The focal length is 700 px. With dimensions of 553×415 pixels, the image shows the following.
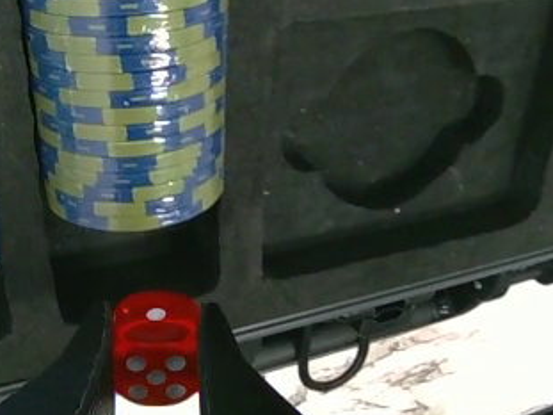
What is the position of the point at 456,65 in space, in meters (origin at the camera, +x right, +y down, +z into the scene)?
(0.050, -0.040, 0.204)

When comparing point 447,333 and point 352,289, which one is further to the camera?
point 447,333

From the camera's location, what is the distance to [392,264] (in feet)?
0.666

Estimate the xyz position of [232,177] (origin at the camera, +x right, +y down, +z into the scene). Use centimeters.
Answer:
(-1.1, -0.7, 16.3)

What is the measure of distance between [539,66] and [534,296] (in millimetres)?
163

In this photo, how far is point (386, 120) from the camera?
0.669 ft

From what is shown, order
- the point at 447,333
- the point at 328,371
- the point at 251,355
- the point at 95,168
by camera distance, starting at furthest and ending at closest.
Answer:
the point at 447,333 > the point at 328,371 > the point at 251,355 > the point at 95,168

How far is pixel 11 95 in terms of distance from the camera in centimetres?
12.9

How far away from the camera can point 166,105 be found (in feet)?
0.419

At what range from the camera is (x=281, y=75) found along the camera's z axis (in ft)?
0.550

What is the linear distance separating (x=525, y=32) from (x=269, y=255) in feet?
0.301

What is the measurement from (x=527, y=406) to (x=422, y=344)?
0.109 metres

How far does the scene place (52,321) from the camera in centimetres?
15.9

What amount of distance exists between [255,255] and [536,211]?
94mm

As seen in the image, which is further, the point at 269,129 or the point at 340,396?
the point at 340,396

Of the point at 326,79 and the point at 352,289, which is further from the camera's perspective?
the point at 352,289

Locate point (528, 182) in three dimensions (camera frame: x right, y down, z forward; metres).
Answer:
(0.075, -0.007, 0.220)

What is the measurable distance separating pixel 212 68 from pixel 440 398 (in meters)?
0.259

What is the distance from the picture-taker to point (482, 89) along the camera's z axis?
0.689 feet

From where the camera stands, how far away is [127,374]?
0.437ft

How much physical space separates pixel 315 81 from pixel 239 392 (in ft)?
0.326

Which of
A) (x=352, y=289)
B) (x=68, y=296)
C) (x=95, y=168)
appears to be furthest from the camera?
(x=352, y=289)

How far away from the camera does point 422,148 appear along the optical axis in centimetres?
21.5
